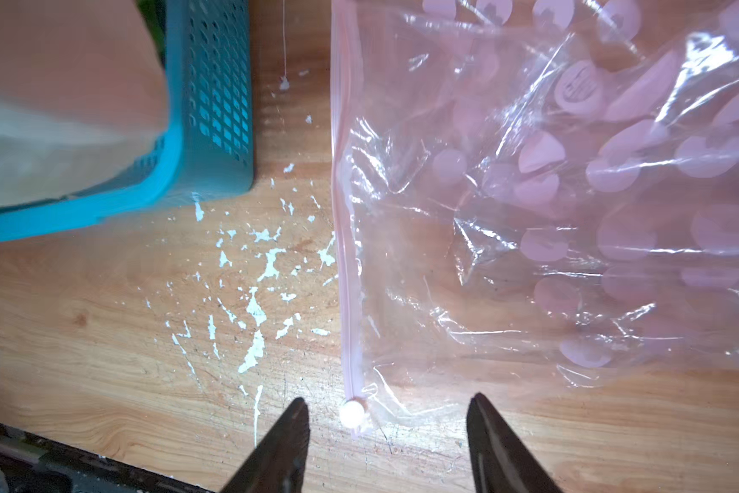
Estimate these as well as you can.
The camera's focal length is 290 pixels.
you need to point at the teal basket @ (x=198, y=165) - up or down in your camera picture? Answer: up
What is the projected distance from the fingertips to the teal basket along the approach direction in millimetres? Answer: about 131 millimetres
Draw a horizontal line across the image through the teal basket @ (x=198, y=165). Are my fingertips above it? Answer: no
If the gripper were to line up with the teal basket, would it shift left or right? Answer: left
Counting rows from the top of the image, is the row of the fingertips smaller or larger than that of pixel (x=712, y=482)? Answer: smaller
